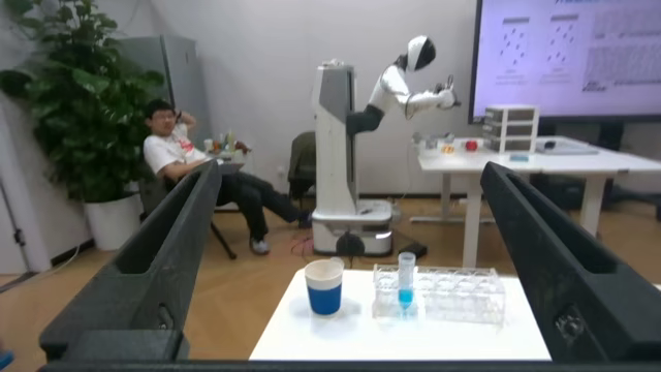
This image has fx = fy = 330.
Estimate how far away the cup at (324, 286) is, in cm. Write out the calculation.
Real size ≈ 10.5 cm
Opposite edges: (324, 259), (324, 314)
Size in pixels = 314 − 259 = 55 px
Depth = focal length × real size / size in pixels = 330 × 10.5 / 55 = 63.0 cm
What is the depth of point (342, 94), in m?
2.130
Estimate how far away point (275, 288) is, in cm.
204.7
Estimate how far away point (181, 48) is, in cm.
316.6
